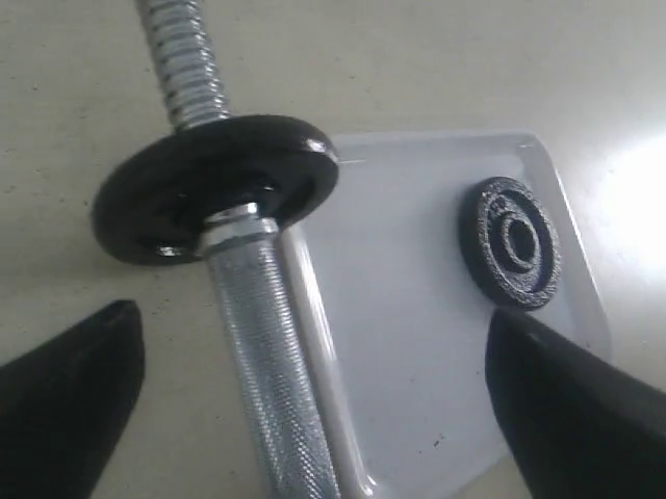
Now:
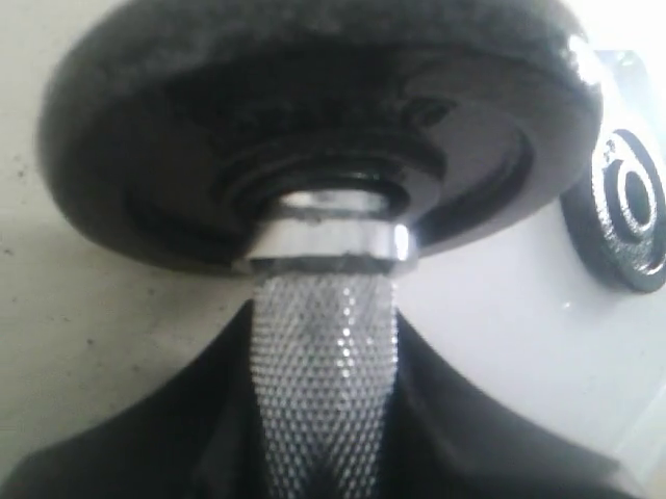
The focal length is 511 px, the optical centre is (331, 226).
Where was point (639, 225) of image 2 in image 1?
[521, 259]
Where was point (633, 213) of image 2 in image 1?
[516, 250]
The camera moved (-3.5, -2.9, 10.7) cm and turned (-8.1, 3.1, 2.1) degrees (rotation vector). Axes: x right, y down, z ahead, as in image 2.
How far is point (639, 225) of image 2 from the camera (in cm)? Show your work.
Same point in image 1: (521, 259)
Lens distortion: small
With the camera's turn undone = (521, 259) rotated by (8.1, -3.1, -2.1) degrees = (490, 180)
Parallax in x = 490 - 639 = -149 px
Pixels from centre = 490 - 331 = 159 px
Depth = (focal length * move right - pixels from centre * move ahead) / parallax = (511 * (-3.5) - 159 * 10.7) / (-149) = (-1788.5 - 1701.3) / (-149) = -3489.8 / (-149) = 23.4 cm
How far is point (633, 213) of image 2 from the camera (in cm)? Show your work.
Same point in image 1: (516, 250)
Lens distortion: small
With the camera's turn undone = (516, 250) rotated by (8.1, -3.1, -2.1) degrees = (485, 172)
Parallax in x = 485 - 633 = -148 px
Pixels from centre = 485 - 331 = 154 px
Depth = (focal length * move right - pixels from centre * move ahead) / parallax = (511 * (-3.5) - 154 * 10.7) / (-148) = (-1788.5 - 1647.8) / (-148) = -3436.3 / (-148) = 23.2 cm
